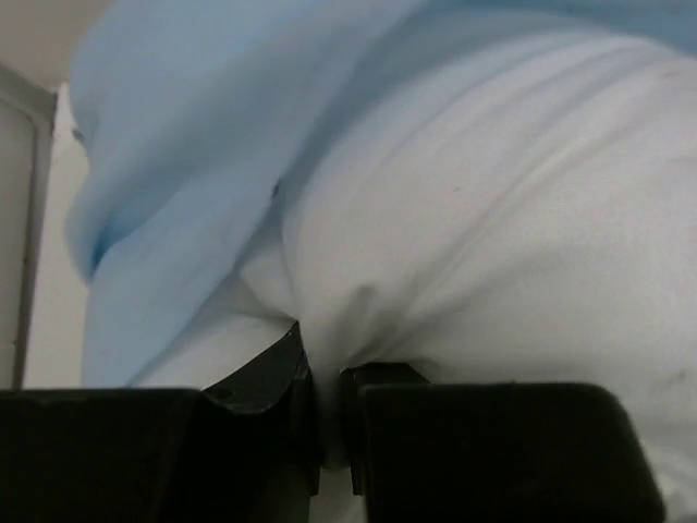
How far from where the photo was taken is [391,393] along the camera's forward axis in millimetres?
33

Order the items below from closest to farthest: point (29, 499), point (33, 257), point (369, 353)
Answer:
point (29, 499), point (369, 353), point (33, 257)

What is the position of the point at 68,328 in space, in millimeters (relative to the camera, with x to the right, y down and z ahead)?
(-352, 75, 523)

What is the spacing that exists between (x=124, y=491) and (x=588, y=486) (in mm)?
32

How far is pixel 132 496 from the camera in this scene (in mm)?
29

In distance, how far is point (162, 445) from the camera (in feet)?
0.101

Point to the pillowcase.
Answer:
(174, 142)

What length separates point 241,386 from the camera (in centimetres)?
7.9

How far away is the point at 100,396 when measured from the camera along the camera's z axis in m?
0.034

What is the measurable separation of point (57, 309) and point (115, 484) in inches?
24.37

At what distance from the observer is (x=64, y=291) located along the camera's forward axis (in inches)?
21.09

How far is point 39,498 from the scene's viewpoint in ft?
0.094

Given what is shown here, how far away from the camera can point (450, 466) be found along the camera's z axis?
0.030 meters

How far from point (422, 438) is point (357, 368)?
5.9cm

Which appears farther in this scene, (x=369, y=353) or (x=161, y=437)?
(x=369, y=353)

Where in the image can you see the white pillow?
(490,251)

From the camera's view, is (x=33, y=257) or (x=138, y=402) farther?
(x=33, y=257)

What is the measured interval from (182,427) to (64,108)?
729 millimetres

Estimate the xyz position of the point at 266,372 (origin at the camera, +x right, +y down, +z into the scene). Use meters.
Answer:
(-0.017, 0.021, 0.087)
